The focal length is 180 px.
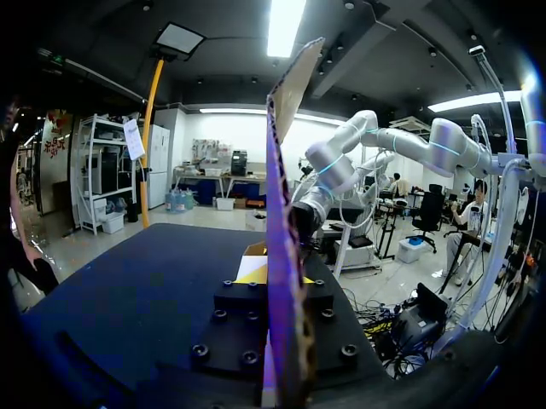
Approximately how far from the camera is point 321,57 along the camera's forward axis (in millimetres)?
2682

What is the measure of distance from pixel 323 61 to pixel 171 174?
4.498 meters

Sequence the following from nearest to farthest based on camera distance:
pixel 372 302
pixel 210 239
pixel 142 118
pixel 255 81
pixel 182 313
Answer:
pixel 182 313, pixel 210 239, pixel 372 302, pixel 142 118, pixel 255 81

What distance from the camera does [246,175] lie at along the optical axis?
448.5 cm

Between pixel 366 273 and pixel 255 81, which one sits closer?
pixel 366 273

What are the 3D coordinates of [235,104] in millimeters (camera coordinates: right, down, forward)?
(-1017, -2525, 4218)

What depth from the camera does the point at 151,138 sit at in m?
3.183

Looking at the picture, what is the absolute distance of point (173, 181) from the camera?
13.924ft

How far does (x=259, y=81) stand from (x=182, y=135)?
265.3cm

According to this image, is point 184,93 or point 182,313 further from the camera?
point 184,93

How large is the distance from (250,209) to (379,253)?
3109 mm

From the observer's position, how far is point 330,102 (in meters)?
4.300

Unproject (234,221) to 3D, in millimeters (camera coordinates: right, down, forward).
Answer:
(-755, 402, 3312)

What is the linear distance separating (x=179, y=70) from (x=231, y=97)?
1.660 metres

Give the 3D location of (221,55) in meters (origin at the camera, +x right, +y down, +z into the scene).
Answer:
(-1.119, -3.045, 2.781)

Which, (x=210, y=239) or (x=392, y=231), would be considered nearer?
(x=210, y=239)

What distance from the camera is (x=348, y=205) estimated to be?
1.467 m

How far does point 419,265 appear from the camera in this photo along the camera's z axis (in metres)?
1.730

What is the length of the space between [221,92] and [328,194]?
4.876 metres

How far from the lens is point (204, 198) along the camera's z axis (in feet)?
14.225

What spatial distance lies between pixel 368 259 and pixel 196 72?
16.983ft

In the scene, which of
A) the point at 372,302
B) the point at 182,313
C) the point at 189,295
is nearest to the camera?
the point at 182,313

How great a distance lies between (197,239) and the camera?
0.581m
